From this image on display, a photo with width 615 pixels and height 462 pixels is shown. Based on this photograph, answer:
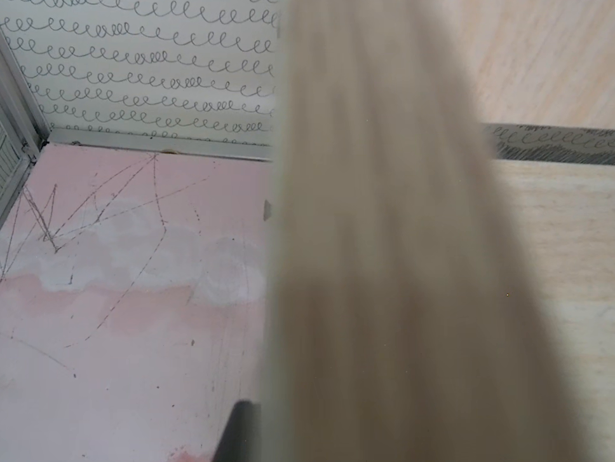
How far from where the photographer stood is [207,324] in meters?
0.385

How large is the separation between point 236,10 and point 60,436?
0.365 metres

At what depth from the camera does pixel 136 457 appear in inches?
13.03

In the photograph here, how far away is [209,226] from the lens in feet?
1.428

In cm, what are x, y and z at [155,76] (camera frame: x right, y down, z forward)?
(-16.6, -15.8, 44.2)

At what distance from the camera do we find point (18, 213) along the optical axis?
1.399ft

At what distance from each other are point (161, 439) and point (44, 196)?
10.51 inches

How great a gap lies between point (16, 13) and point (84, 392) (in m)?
0.342

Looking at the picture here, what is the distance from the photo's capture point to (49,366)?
0.358 m

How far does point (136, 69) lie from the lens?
0.437 meters

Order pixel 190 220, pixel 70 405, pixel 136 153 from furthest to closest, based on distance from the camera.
1. pixel 136 153
2. pixel 190 220
3. pixel 70 405

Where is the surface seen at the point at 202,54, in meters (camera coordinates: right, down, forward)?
(-0.108, -0.171, 0.420)

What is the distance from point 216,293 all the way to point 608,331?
0.315 m

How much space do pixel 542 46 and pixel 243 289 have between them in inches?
13.01

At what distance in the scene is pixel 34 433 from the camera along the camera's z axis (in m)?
0.333

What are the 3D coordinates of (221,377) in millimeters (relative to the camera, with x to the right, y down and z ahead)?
(-72, 111, 364)

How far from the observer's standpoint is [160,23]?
396mm

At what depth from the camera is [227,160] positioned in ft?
1.582

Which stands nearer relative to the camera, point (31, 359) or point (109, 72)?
point (31, 359)

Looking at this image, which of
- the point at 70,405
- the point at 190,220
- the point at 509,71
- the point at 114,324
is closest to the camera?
the point at 509,71

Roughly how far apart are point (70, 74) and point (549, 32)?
48.0 cm

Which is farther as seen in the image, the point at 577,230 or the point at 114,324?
the point at 114,324

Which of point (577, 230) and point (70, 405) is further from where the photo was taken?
point (70, 405)
